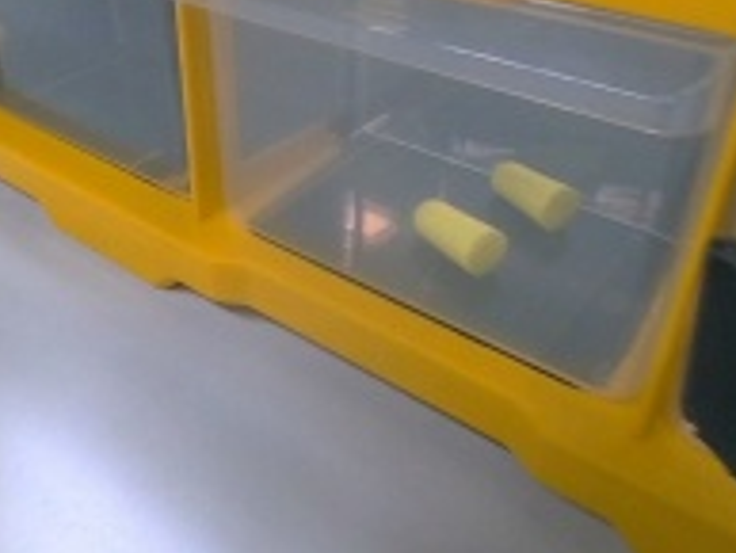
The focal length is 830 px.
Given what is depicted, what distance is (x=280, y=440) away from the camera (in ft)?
0.65

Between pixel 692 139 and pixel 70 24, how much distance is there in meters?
0.17

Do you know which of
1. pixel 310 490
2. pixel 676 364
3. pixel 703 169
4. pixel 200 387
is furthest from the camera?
pixel 200 387

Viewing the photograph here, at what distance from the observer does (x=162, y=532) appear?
6.97 inches

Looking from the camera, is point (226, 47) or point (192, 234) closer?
point (226, 47)

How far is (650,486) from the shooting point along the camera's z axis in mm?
168

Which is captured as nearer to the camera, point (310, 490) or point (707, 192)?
point (707, 192)

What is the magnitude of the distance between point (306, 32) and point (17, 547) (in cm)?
12.4

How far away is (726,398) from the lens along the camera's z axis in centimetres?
9.9

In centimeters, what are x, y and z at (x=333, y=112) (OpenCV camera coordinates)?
(-0.8, -3.7, 18.5)

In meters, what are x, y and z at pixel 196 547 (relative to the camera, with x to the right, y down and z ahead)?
(-0.036, 0.057, 0.175)

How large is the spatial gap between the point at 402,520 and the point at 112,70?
5.50 inches

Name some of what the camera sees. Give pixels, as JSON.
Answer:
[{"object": "clear drawer", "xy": [459, 173]}]

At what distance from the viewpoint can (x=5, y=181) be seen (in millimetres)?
264

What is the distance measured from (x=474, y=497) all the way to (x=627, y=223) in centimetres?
7.0

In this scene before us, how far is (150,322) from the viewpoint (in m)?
0.23

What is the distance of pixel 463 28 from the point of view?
0.15 m

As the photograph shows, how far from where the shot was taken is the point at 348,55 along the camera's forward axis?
0.17 metres
